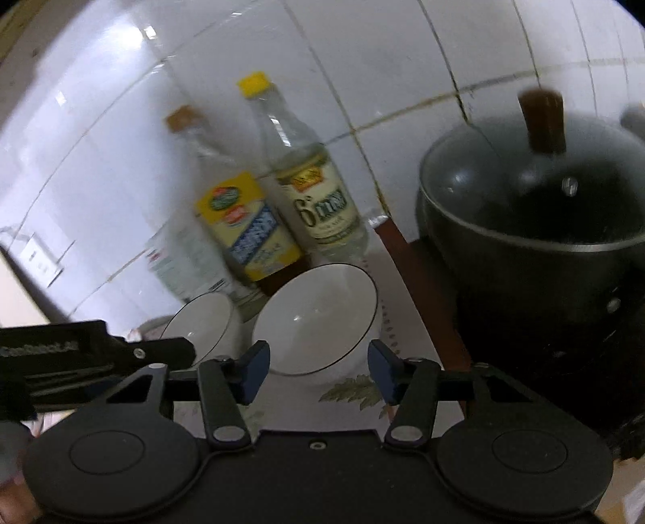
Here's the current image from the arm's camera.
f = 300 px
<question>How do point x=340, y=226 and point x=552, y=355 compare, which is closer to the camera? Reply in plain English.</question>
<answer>I'd say point x=552, y=355.</answer>
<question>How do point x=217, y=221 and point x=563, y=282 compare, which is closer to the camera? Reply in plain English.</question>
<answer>I'd say point x=563, y=282.</answer>
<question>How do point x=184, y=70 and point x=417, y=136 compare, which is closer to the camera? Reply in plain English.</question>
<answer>I'd say point x=184, y=70.</answer>
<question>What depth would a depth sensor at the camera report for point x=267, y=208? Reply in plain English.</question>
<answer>Approximately 326 mm.</answer>
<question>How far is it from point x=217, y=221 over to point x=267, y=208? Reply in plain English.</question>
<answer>The distance is about 59 mm.</answer>
